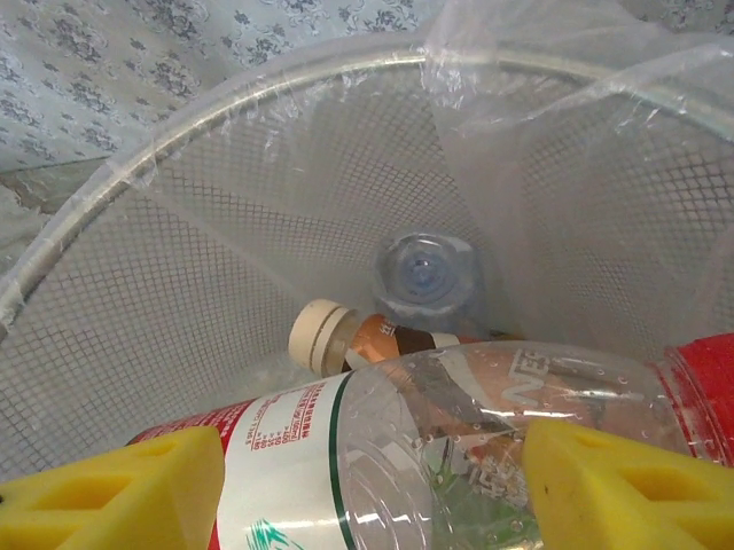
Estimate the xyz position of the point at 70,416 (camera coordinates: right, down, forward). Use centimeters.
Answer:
(-10.3, 4.9, 15.3)

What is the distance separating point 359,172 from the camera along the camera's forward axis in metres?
0.18

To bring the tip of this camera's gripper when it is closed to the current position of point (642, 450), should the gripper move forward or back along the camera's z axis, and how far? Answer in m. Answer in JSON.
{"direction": "back", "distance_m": 0.019}

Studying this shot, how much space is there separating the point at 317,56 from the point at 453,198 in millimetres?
76

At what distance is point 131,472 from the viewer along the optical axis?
71mm

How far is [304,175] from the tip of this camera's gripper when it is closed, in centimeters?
11.1

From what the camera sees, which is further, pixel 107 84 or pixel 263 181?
pixel 107 84

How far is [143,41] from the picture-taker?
16.35 inches

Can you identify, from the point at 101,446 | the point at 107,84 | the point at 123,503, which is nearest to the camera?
the point at 123,503

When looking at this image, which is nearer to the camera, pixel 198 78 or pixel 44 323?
pixel 44 323

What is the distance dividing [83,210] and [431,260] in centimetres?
14.1

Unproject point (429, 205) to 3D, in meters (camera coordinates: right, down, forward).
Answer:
(0.026, -0.030, 0.193)

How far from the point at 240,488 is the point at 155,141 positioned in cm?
11.1

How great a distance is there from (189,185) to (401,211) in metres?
0.09

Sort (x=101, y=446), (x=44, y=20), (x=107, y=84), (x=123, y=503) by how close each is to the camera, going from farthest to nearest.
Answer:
(x=107, y=84)
(x=44, y=20)
(x=101, y=446)
(x=123, y=503)

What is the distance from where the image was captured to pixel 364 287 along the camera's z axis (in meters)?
0.23

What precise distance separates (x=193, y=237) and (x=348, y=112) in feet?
0.24

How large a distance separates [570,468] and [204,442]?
6.6cm

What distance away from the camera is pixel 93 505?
0.07 metres

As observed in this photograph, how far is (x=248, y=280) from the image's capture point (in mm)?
190

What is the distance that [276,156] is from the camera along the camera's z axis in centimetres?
16.4

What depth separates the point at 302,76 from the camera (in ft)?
0.49

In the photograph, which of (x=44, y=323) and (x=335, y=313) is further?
(x=335, y=313)

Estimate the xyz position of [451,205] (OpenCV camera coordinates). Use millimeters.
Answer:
(35, -30, 189)

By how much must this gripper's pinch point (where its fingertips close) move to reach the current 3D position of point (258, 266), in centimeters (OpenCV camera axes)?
(-4.8, -3.9, 9.6)

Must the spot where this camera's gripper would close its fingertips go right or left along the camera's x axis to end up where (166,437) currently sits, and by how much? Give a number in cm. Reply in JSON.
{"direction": "left", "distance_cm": 3.9}

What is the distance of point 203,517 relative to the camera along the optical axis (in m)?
0.09
